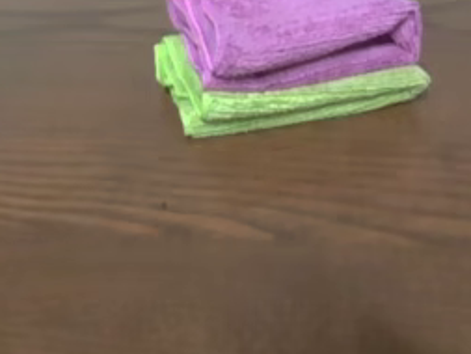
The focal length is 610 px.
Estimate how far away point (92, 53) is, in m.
0.497
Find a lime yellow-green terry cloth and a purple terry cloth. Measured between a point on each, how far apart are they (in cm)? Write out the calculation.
Lime yellow-green terry cloth: pixel (220, 112), depth ≈ 37.0 cm
Purple terry cloth: pixel (289, 21), depth ≈ 36.8 cm
Gap across the image ≈ 6.9 cm
Depth gap = 37.0 - 36.8 = 0.2 cm
Total distance = √(gap across the image² + depth gap²) = √(6.9² + 0.2²) = 6.9 cm
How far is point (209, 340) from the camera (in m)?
0.271
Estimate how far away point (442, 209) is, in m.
0.321
